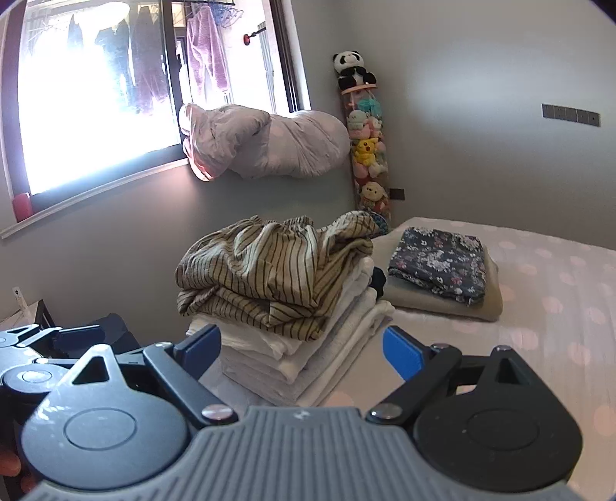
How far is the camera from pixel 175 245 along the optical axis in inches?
47.58

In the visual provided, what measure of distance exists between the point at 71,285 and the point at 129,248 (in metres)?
0.305

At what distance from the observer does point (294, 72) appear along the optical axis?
160.1 cm

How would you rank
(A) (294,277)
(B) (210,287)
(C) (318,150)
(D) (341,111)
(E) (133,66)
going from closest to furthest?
(A) (294,277)
(B) (210,287)
(E) (133,66)
(C) (318,150)
(D) (341,111)

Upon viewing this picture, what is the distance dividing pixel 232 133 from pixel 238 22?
2.209 metres

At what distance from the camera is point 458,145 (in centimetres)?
159.4

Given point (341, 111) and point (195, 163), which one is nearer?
point (195, 163)

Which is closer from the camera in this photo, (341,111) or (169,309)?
(169,309)

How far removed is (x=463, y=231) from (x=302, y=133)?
3.313 feet

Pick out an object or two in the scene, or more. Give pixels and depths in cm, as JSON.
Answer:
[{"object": "dotted pink bedsheet", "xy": [539, 308], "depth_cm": 52.9}, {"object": "folded dark floral garment", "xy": [439, 266], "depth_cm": 64.0}, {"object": "striped garment", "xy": [270, 278], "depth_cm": 37.3}, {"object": "rolled duvet", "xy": [270, 143], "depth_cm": 130.7}]

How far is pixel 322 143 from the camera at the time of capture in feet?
5.189

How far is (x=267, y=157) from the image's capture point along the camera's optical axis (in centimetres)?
130.4

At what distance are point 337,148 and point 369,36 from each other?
0.996 meters

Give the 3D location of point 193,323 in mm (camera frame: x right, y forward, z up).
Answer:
(-186, 451, -105)

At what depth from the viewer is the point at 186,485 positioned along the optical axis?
3.3cm

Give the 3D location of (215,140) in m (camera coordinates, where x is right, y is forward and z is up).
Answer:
(-0.344, 1.008, 0.464)

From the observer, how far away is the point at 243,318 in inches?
15.36

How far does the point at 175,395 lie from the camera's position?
6.1 cm
